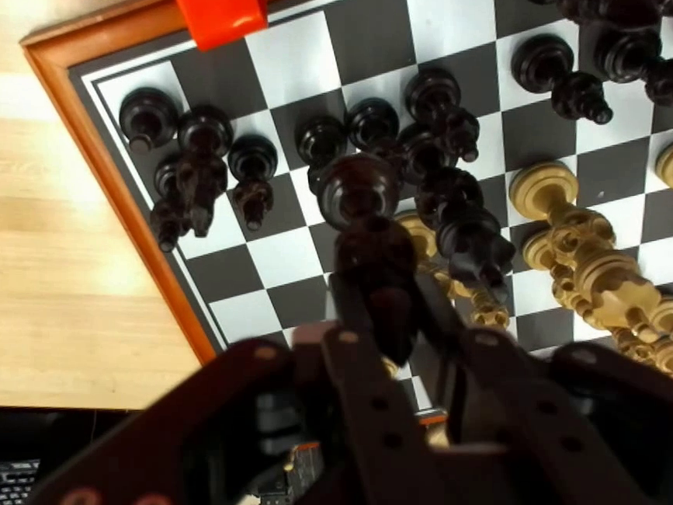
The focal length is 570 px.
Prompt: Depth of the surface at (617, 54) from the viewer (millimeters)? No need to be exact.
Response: 291 mm

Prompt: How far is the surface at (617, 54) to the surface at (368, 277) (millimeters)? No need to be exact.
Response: 207 mm

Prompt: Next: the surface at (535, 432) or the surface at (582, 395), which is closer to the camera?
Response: the surface at (535, 432)

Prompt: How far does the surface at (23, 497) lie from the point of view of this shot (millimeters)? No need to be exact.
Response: 892 mm

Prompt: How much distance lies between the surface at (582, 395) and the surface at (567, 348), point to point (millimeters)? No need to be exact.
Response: 13 mm

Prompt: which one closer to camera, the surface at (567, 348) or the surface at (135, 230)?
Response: the surface at (567, 348)

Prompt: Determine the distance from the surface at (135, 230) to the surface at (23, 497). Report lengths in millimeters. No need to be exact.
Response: 792 mm

